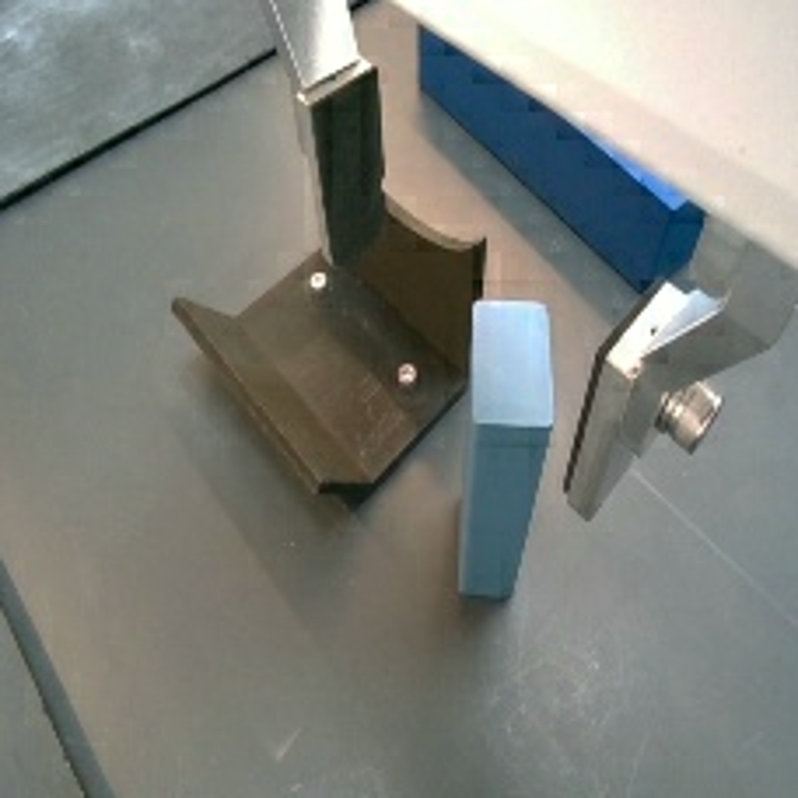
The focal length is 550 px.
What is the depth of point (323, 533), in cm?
26.5
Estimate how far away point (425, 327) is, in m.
0.304
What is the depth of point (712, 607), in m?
0.248
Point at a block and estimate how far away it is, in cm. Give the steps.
Pixel: (512, 379)
Edge pixels: (465, 447), (542, 451)
Span in the image = sqrt((542 - 465)^2 + (451 - 447)^2) = 77 px
Real span ≈ 2.5 cm
Distance = focal length * real span / span in the image = 550 * 2.5 / 77 = 17.9 cm
